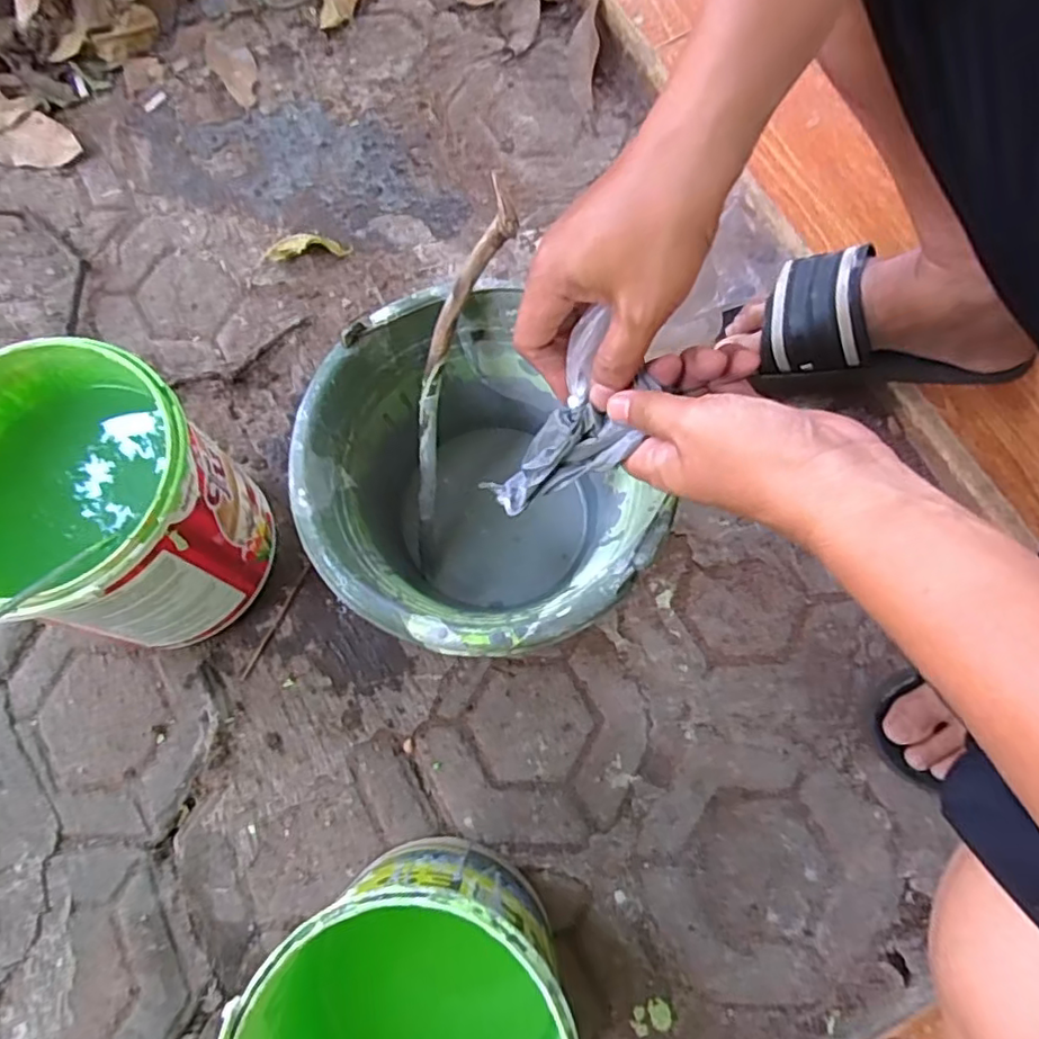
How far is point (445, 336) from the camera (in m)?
0.47
